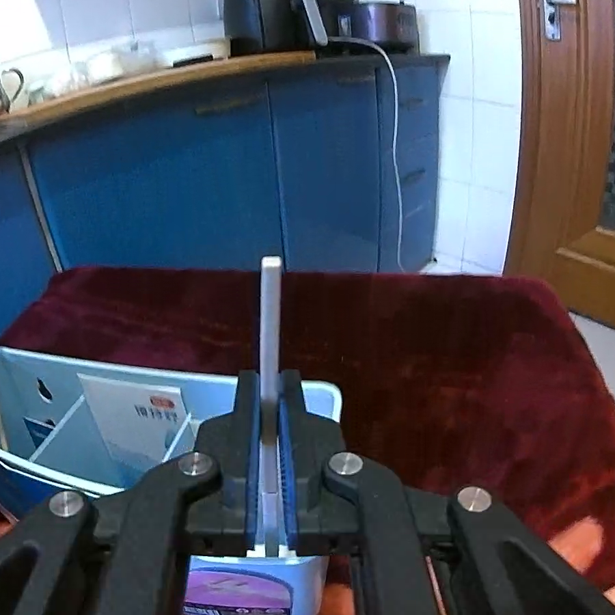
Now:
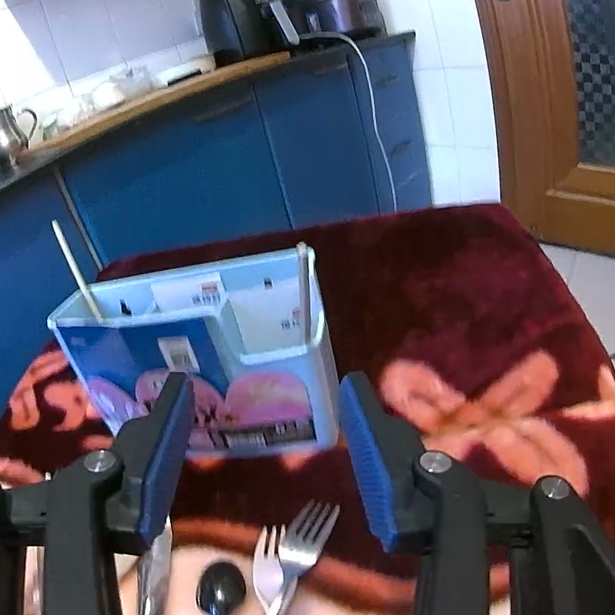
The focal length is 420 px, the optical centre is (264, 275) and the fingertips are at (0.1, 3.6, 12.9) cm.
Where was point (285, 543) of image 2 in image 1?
out of view
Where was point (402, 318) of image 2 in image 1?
[421, 443]
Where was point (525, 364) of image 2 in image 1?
[568, 534]
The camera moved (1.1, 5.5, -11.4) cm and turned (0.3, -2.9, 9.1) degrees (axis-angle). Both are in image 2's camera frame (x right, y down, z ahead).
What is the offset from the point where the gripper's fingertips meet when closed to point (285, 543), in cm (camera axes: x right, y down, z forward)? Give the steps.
Same point in image 1: out of view, so can't triangulate
Estimated depth ≈ 19.9 cm
Right of the camera ≈ 1.2 cm
Down from the camera ≈ 14.9 cm
Offset = (right, down, depth) − fingertips = (1.2, 14.9, 19.9) − (0.1, 3.6, 12.9) = (1.1, 11.3, 7.0) cm
Between the fingers? no
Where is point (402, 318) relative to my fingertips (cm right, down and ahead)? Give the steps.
Same point in image 1: (421, 443)
Lens distortion: too large to triangulate
Estimated depth ≈ 34.8 cm
Right of the camera ≈ 11.9 cm
Down from the camera ≈ 3.7 cm
Offset = (right, down, depth) − fingertips = (11.9, 3.7, 34.8) − (0.1, 3.6, 12.9) = (11.8, 0.1, 21.9) cm
Between the fingers? no
